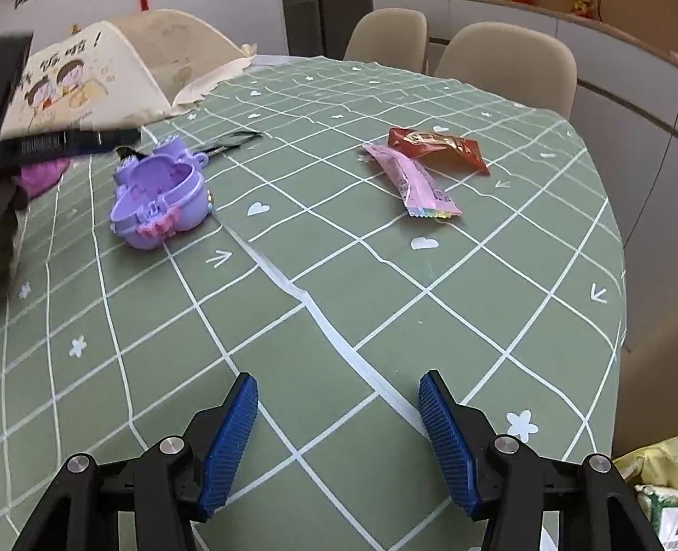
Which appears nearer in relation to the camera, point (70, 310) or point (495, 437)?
point (495, 437)

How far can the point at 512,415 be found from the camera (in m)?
0.110

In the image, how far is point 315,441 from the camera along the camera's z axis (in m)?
0.111

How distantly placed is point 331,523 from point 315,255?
0.420 feet

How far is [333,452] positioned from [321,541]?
3.3 centimetres

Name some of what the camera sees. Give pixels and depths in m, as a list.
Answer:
- red foil packet [442,146]: 0.222 m
- pink sachet [414,179]: 0.199 m
- green checked tablecloth [338,267]: 0.171 m

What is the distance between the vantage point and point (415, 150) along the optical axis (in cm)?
22.4

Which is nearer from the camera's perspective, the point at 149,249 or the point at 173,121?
the point at 149,249

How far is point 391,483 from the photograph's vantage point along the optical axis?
97 millimetres

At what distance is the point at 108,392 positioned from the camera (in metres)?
0.125

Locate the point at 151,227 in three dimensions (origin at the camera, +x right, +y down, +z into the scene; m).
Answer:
(-0.105, -0.028, 0.169)

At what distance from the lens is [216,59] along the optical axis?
58.8cm

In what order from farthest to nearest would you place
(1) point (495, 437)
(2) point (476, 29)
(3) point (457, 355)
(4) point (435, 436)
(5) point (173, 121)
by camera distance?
(2) point (476, 29) → (5) point (173, 121) → (3) point (457, 355) → (4) point (435, 436) → (1) point (495, 437)

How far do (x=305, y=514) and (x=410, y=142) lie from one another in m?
0.231

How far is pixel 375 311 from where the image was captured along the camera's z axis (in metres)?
0.150

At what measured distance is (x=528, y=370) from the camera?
0.123 metres

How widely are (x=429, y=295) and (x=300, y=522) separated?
0.112 meters

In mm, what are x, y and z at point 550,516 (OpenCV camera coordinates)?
(78, 87, 82)
